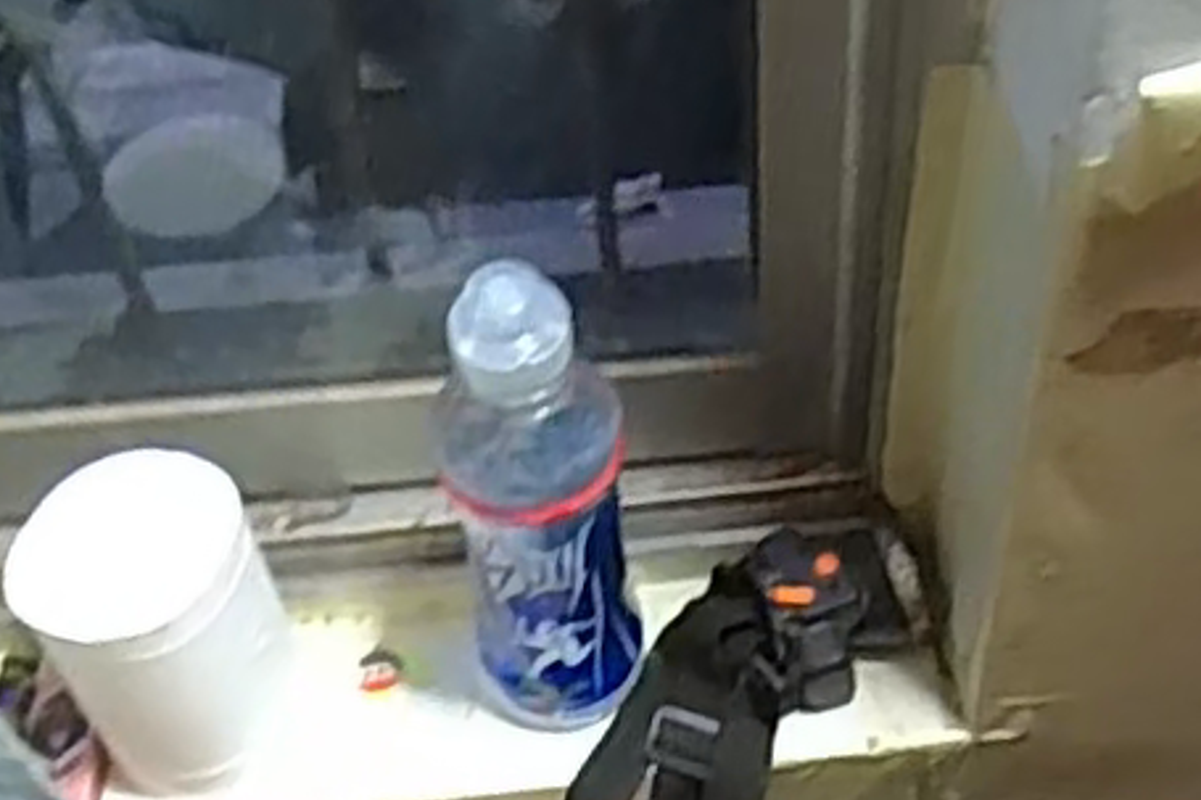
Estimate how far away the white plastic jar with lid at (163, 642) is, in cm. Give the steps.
Opposite edges: (56, 484), (246, 763)
Real span ≈ 13.2 cm
Apparent span = sqrt((246 - 56)^2 + (763 - 484)^2) = 338 px
Focal length ≈ 1590 px
Depth = focal length * real span / apparent span = 1590 * 13.2 / 338 = 62.1 cm
